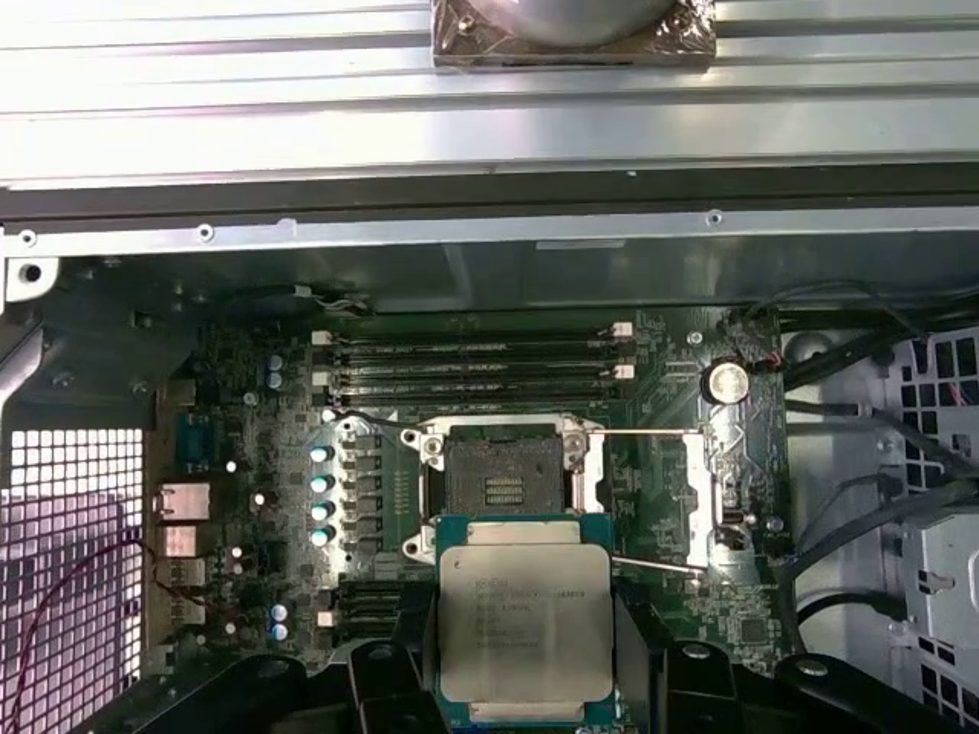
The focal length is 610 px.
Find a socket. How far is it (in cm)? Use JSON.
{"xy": [502, 487], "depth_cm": 30.2}
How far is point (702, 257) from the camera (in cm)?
22.4
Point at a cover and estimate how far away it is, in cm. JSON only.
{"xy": [704, 497], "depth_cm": 30.2}
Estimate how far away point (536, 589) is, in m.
0.150
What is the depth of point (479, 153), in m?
0.337
